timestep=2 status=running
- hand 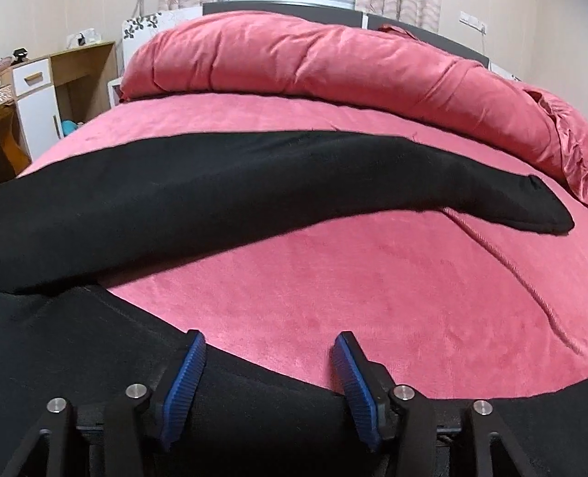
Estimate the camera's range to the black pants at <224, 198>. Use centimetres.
15.9 cm
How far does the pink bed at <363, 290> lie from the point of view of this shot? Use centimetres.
15.2 cm
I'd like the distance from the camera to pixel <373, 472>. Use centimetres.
7.2 cm
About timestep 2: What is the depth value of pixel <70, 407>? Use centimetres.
5.0 cm
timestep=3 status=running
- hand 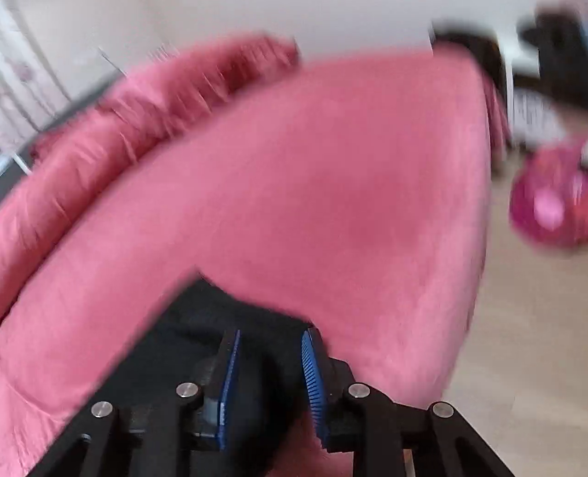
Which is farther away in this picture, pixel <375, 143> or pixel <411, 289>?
Pixel <375, 143>
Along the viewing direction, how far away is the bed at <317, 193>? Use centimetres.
33.6 cm
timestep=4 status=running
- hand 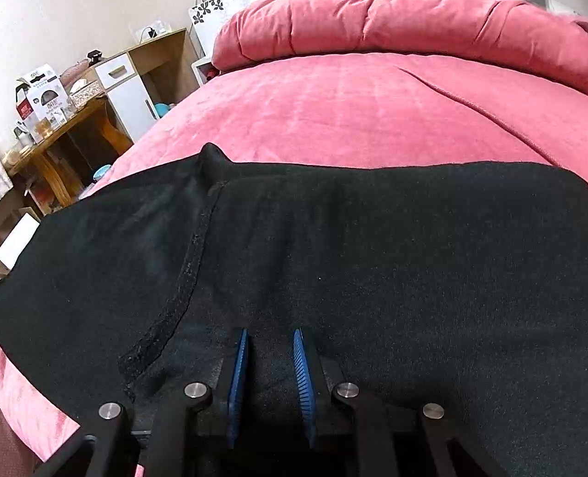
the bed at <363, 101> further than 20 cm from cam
Yes
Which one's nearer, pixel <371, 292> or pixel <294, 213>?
Pixel <371, 292>
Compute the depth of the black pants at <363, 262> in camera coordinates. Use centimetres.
12.5 cm
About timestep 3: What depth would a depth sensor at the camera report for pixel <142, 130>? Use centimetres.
61.9 cm
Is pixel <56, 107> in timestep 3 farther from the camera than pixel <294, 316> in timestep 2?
Yes
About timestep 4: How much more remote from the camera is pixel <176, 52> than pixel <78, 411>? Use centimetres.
162.4 cm
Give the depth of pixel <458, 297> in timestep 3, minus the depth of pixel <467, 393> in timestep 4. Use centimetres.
11.7 cm
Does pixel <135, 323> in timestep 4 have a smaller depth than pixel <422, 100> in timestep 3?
Yes
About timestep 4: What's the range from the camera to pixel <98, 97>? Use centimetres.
100.5 cm
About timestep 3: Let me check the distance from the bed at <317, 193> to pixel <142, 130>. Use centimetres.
54.9 cm
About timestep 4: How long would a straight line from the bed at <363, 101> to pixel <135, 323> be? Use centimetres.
32.7 cm
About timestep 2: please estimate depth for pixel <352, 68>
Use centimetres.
47.0 cm
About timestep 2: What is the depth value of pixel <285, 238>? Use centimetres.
17.9 cm
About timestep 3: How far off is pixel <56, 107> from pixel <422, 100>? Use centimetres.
203.6 cm
